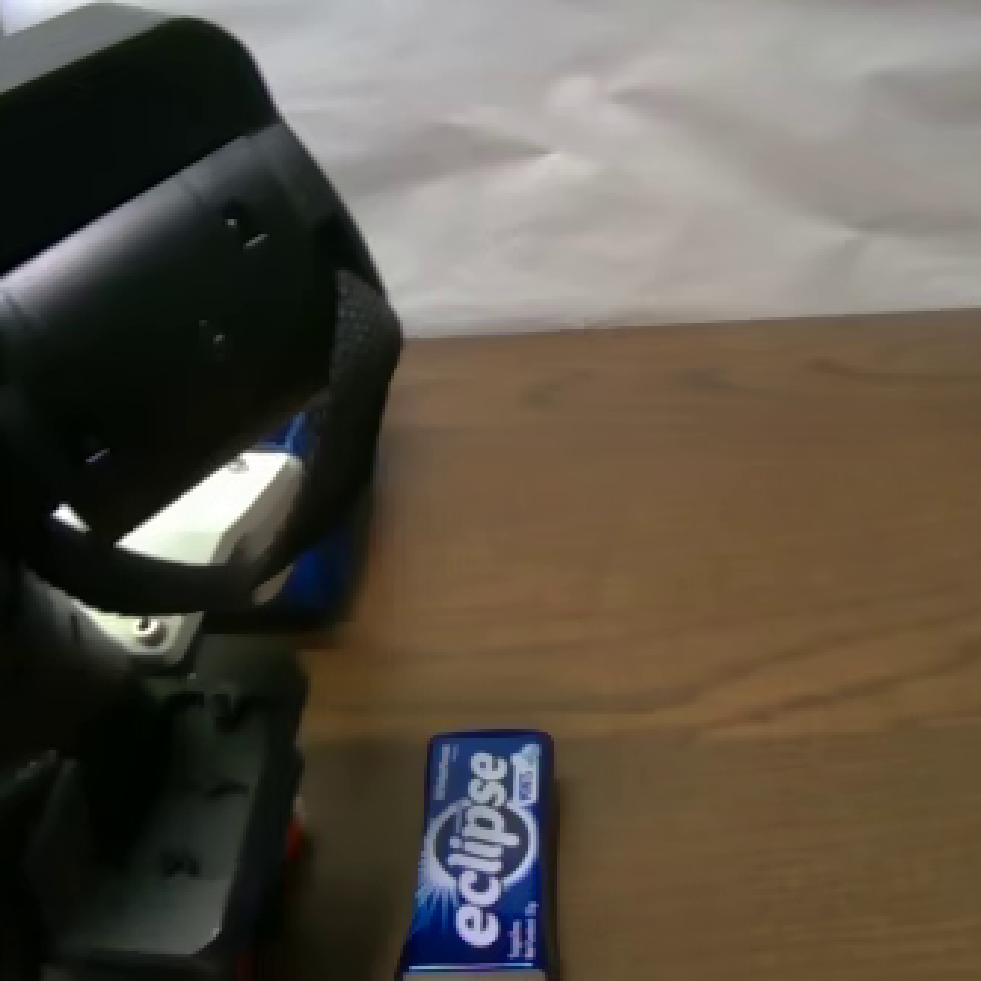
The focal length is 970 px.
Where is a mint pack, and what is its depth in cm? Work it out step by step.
Location: (487, 849)
Opposite edges: (422, 855), (552, 855)
Size in pixels = 552 − 422 = 130 px
Real size ≈ 3.6 cm
Distance from the camera = focal length × real size / size in pixels = 970 × 3.6 / 130 = 26.9 cm
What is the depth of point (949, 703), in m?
0.33
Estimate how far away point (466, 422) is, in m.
0.53
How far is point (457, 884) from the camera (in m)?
0.26
